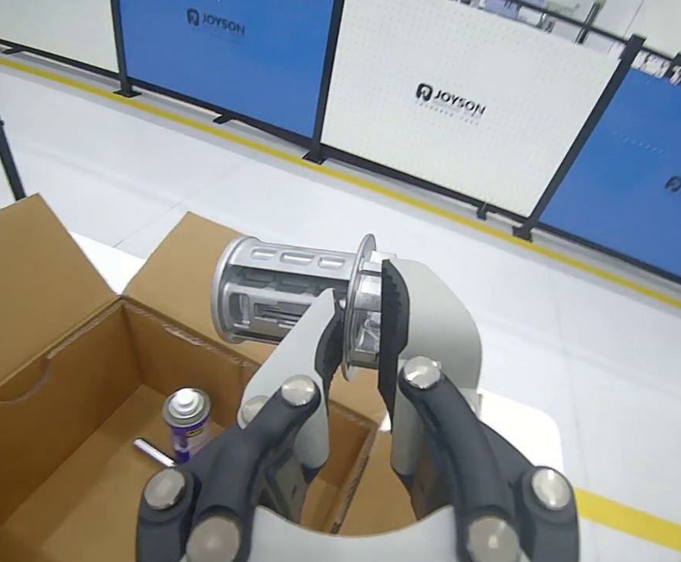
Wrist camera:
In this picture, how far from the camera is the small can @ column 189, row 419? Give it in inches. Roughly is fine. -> That's 15 inches.
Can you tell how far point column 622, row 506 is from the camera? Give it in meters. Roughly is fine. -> Maybe 1.11 meters.
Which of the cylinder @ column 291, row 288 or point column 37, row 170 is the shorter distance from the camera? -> Pretty sure it's the cylinder @ column 291, row 288.
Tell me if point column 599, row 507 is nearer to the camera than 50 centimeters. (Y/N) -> N.
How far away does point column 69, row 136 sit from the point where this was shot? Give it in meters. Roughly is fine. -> Looks like 1.99 meters.
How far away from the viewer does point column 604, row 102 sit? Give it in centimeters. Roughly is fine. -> Its depth is about 176 centimeters.
